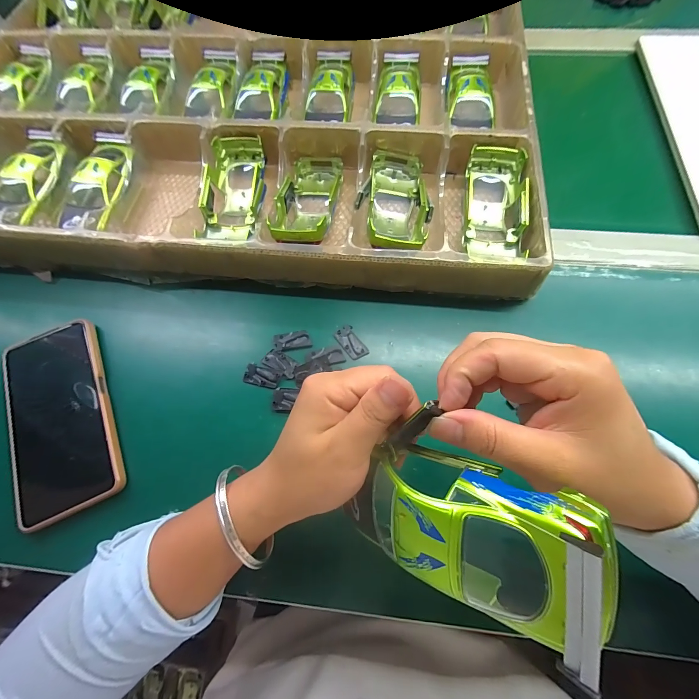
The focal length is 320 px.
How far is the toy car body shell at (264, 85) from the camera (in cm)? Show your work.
Opposite edges: (270, 51), (257, 119)
Physical size ≈ 8.4 cm
Size in pixels = √((270 − 257)² + (119 − 51)²) = 69 px
Depth = focal length × physical size ÷ size in pixels = 320 × 8.4 ÷ 69 = 39.0 cm
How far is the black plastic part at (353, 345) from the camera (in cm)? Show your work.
Opposite edges: (339, 328), (361, 358)
Physical size ≈ 3.4 cm
Size in pixels = √((361 − 339)² + (358 − 328)²) = 37 px
Depth = focal length × physical size ÷ size in pixels = 320 × 3.4 ÷ 37 = 29.4 cm
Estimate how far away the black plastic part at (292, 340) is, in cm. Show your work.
Opposite edges: (273, 344), (310, 338)
Physical size ≈ 3.5 cm
Size in pixels = √((310 − 273)² + (344 − 338)²) = 37 px
Depth = focal length × physical size ÷ size in pixels = 320 × 3.5 ÷ 37 = 30.3 cm
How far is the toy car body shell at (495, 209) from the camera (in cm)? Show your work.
Opposite edges: (499, 146), (494, 259)
Physical size ≈ 11.0 cm
Size in pixels = √((499 − 494)² + (259 − 146)²) = 113 px
Depth = focal length × physical size ÷ size in pixels = 320 × 11.0 ÷ 113 = 31.2 cm
